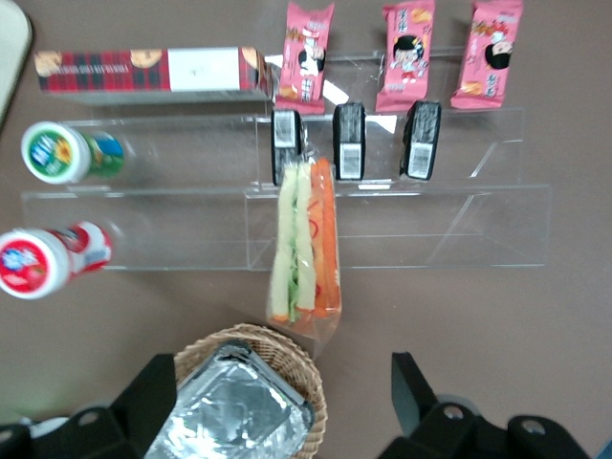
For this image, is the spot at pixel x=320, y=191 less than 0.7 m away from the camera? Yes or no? Yes
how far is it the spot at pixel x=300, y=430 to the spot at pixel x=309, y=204 0.33 m
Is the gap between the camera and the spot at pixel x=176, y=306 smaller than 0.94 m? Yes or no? Yes
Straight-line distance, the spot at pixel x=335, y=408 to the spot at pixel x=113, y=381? 0.34 m
